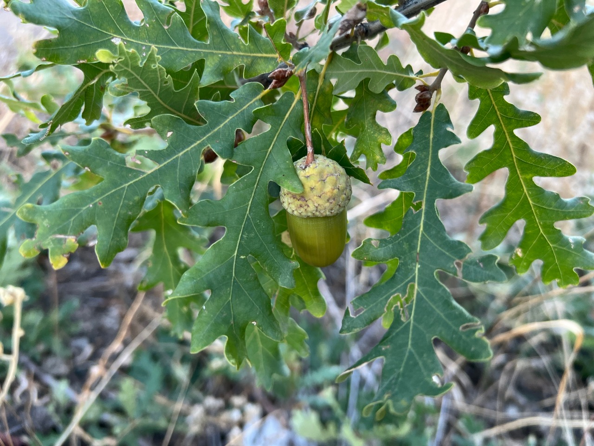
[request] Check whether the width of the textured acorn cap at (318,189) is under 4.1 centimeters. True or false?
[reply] true
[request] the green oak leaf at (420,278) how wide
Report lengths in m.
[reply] Close to 0.041 meters.
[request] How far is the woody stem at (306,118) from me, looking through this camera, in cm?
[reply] The camera is 13.7 centimeters from the woody stem at (306,118).
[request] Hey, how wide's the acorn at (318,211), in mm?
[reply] That'd be about 18 millimeters.
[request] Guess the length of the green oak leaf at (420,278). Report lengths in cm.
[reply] I make the green oak leaf at (420,278) about 8.4 centimeters.
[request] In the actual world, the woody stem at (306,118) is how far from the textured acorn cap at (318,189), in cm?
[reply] Around 1.9 centimeters, point to point.
